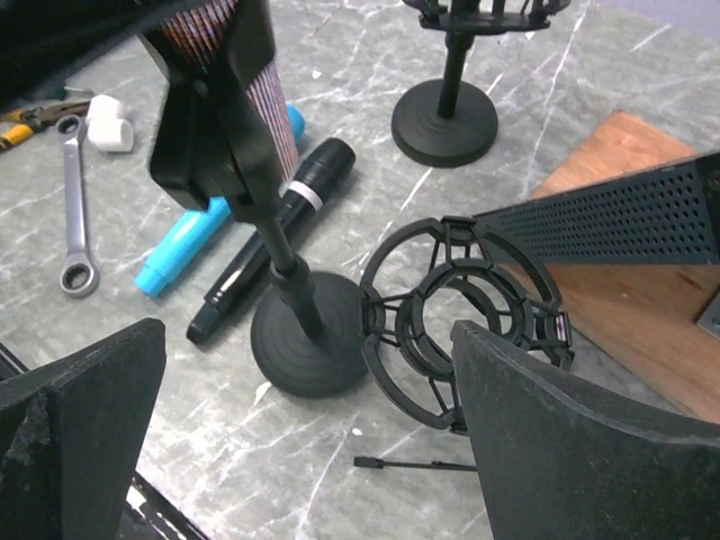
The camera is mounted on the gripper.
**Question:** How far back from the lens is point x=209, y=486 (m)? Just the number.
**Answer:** 0.387

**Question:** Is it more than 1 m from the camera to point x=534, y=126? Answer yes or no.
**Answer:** No.

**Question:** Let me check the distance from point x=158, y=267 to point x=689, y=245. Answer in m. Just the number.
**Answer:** 0.394

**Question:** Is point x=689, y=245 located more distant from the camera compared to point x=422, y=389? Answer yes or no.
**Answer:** No.

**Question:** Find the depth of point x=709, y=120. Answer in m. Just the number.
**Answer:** 0.517

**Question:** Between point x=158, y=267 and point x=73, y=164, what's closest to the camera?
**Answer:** point x=158, y=267

